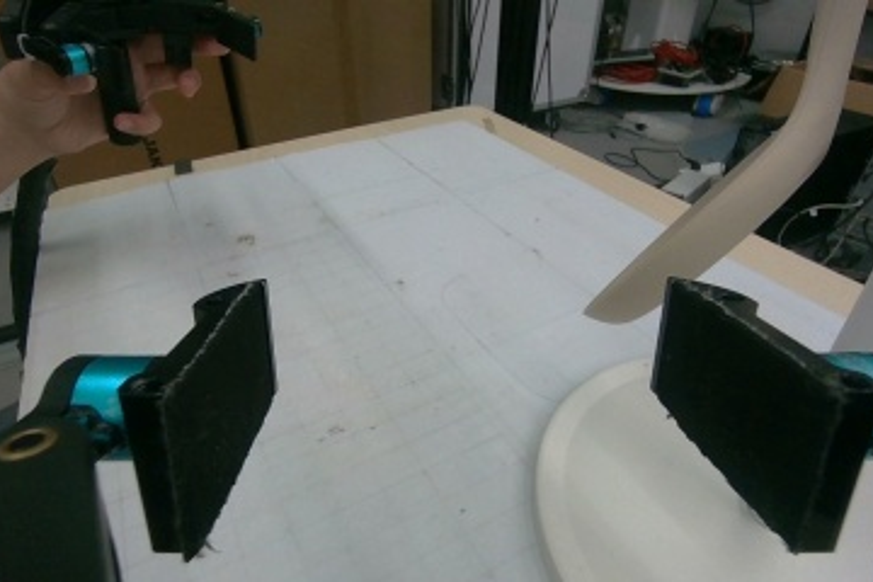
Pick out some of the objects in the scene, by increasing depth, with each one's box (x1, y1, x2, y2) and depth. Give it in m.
1. cardboard box: [233, 0, 432, 146]; 1.959 m
2. red cable: [652, 41, 701, 70]; 3.095 m
3. red cable: [599, 63, 657, 82]; 3.108 m

